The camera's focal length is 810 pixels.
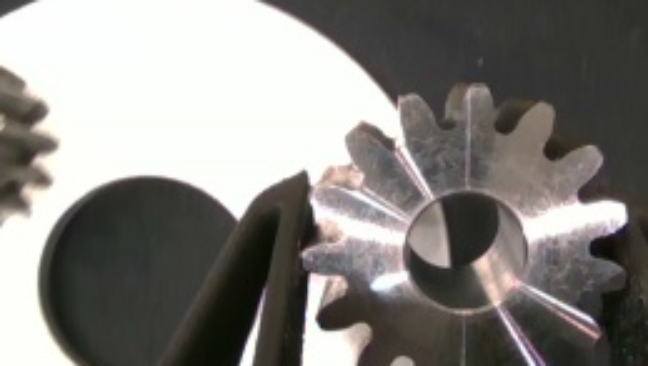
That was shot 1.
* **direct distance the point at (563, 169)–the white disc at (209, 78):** 106 mm
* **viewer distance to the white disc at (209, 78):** 189 mm
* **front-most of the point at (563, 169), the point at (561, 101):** the point at (563, 169)
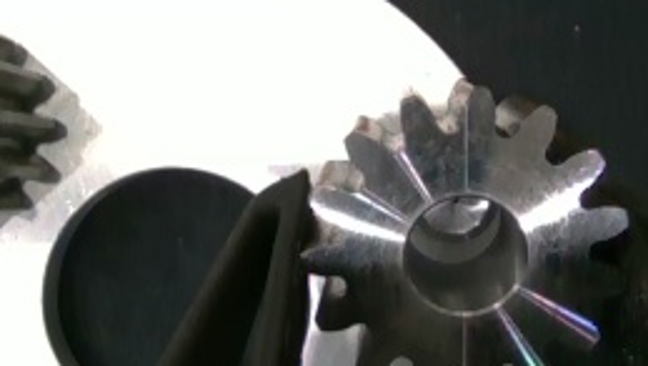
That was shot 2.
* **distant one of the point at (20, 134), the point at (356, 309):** the point at (20, 134)
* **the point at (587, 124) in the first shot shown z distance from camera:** 193 mm
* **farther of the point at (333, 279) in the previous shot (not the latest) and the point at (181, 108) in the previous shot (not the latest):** the point at (181, 108) in the previous shot (not the latest)
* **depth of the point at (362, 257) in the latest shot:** 107 mm
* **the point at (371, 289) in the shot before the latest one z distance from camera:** 103 mm
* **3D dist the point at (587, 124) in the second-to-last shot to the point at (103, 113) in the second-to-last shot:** 113 mm
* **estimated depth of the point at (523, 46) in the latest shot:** 158 mm
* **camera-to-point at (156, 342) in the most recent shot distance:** 161 mm
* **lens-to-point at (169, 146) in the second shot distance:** 156 mm
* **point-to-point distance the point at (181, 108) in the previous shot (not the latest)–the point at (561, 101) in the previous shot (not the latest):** 90 mm
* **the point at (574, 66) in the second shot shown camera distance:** 157 mm
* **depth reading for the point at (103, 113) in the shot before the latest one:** 189 mm
